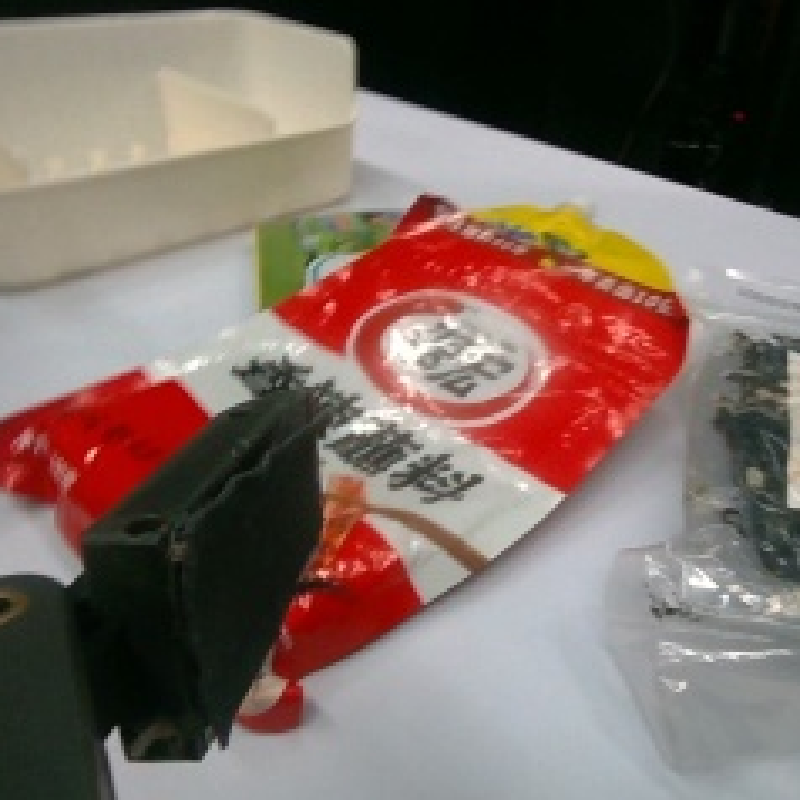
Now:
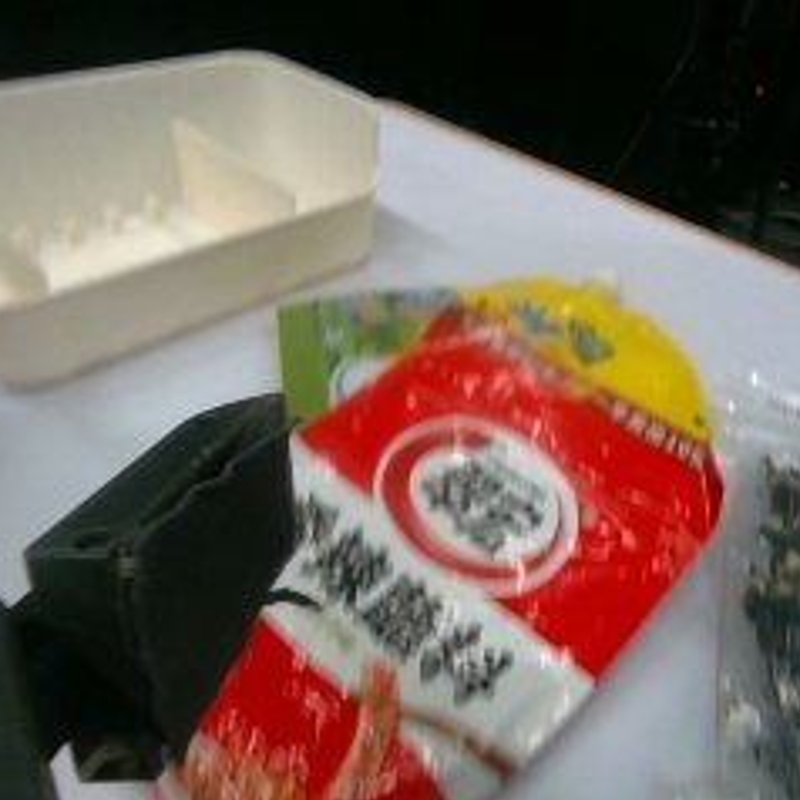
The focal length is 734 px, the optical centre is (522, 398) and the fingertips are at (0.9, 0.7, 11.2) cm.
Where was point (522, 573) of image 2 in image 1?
[492, 409]
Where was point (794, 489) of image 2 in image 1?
[766, 351]
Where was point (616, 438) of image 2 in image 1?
[586, 298]
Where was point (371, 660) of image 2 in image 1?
[339, 473]
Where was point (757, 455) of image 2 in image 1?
[730, 329]
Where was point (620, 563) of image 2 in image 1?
[588, 399]
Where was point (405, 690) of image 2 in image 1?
[372, 495]
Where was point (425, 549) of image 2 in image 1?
[396, 394]
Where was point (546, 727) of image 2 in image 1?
[514, 530]
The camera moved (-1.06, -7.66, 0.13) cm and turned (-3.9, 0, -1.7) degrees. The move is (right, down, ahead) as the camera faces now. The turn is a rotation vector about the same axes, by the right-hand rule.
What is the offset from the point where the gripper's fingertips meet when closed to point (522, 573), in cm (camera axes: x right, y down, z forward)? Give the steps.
Same point in image 1: (492, 409)
Lens distortion: small
Corrected for the turn = (492, 409) rotated by (3.9, 0, 1.7) degrees = (492, 358)
Disparity in y = 358 - 573 = -215 px
Pixels from centre = 358 - 398 = -40 px
Depth = (focal length × move down - pixels from centre × move ahead) / disparity = (734 × (-7.66) - (-40) × 0.13) / (-215) = (-5622.44 - (-5.2)) / (-215) = -5617.24 / (-215) = 26.1 cm
Right of the camera = (x - centre x) × depth / focal length = (522 - 522) × 26.1 / 734 = 0.0 cm
Down from the camera = (y - centre y) × depth / focal length = (573 - 398) × 26.1 / 734 = 6.2 cm
From the fingertips = (right, down, depth) - fingertips = (0.0, 6.2, 26.1) - (0.9, 0.7, 11.2) = (-0.9, 5.5, 14.9) cm
Between the fingers? no
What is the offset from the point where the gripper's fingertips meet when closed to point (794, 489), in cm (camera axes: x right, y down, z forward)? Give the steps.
Same point in image 1: (766, 351)
Lens distortion: small
Corrected for the turn = (766, 351) rotated by (3.9, 0, 1.7) degrees = (770, 308)
Disparity in y = 308 - 489 = -181 px
Pixels from centre = 308 - 398 = -90 px
Depth = (focal length × move down - pixels from centre × move ahead) / disparity = (734 × (-7.66) - (-90) × 0.13) / (-181) = (-5622.44 - (-11.7)) / (-181) = -5610.74 / (-181) = 31.0 cm
Right of the camera = (x - centre x) × depth / focal length = (794 - 522) × 31.0 / 734 = 11.5 cm
Down from the camera = (y - centre y) × depth / focal length = (489 - 398) × 31.0 / 734 = 3.8 cm
From the fingertips = (right, down, depth) - fingertips = (11.5, 3.8, 31.0) - (0.9, 0.7, 11.2) = (10.6, 3.1, 19.8) cm
Between the fingers? no
